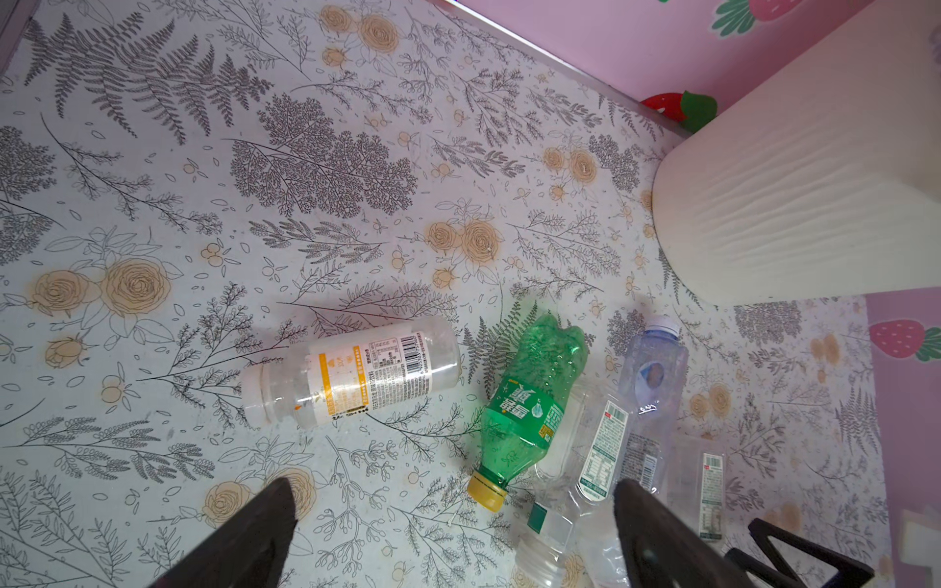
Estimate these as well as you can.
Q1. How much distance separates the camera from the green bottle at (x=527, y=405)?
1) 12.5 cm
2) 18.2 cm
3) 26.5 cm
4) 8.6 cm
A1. 3) 26.5 cm

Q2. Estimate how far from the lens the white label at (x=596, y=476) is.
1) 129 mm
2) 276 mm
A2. 2) 276 mm

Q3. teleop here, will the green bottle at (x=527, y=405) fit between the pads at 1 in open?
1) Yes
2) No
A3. 2) No

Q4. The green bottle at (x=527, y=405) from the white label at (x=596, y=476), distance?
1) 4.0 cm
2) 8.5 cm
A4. 2) 8.5 cm

